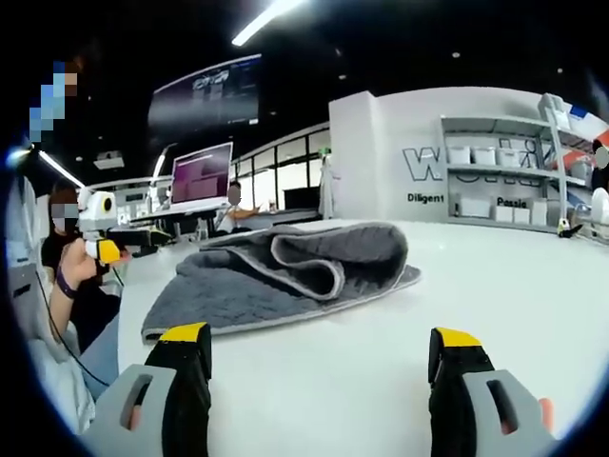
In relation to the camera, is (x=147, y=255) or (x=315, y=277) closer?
(x=315, y=277)

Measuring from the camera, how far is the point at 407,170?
2.486 meters

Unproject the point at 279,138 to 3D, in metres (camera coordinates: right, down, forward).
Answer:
(-0.916, -2.457, 4.481)

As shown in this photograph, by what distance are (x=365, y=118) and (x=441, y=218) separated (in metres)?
1.749

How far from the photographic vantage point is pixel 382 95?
2432 millimetres

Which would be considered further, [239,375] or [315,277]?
[315,277]

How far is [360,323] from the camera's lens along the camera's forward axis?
173mm

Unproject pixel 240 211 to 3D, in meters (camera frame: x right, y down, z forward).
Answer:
(-1.049, -0.363, 2.625)

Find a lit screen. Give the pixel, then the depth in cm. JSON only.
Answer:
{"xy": [200, 176], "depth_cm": 71.4}

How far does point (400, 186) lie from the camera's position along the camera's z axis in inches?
102.25

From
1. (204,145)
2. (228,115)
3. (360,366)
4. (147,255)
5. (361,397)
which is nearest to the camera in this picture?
(361,397)

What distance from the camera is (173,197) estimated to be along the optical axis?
0.746 m

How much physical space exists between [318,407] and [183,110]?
3.302 ft

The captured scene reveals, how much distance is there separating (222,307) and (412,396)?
0.185 metres

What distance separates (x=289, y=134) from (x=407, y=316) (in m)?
4.848

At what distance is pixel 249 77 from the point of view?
1.888 ft

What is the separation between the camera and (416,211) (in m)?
2.516

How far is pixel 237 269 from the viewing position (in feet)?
0.946
